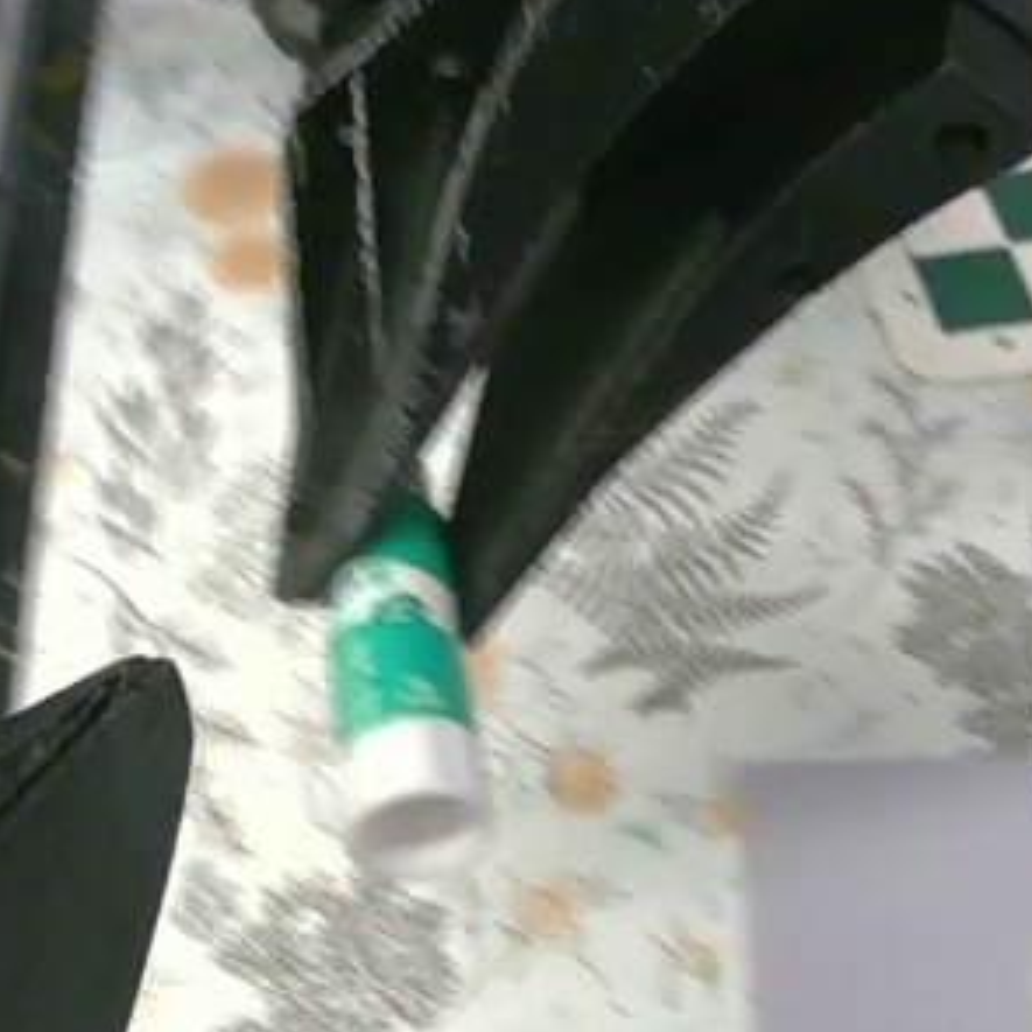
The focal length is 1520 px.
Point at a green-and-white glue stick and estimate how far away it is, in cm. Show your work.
Position in the image: (414, 785)
Endpoints: (334, 702), (465, 679)
Size in pixels = √((465 - 334)² + (702 - 679)²) = 133 px
Physical size ≈ 1.8 cm
Distance = focal length × physical size / size in pixels = 1520 × 1.8 / 133 = 20.6 cm
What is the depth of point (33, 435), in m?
0.481
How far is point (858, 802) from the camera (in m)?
0.411
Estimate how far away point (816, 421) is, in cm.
49.0
